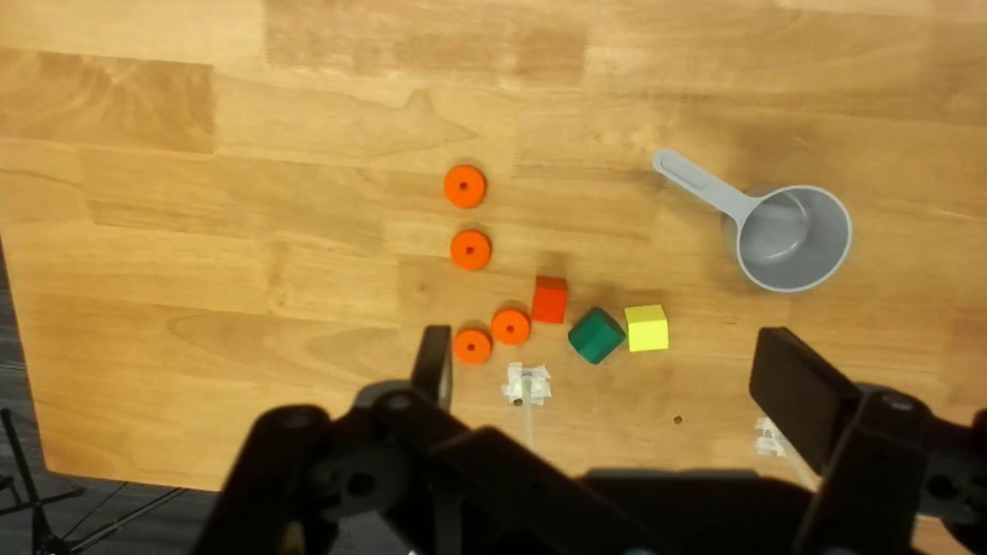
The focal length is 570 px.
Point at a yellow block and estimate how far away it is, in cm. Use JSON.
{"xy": [647, 328], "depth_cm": 50.4}
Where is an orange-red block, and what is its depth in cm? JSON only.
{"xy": [550, 300], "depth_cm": 49.8}
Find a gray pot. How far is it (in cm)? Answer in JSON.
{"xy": [829, 240], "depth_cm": 46.2}
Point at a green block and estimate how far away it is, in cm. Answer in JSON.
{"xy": [597, 334], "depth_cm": 49.8}
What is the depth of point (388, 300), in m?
0.54
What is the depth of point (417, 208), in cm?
51.4
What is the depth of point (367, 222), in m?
0.52
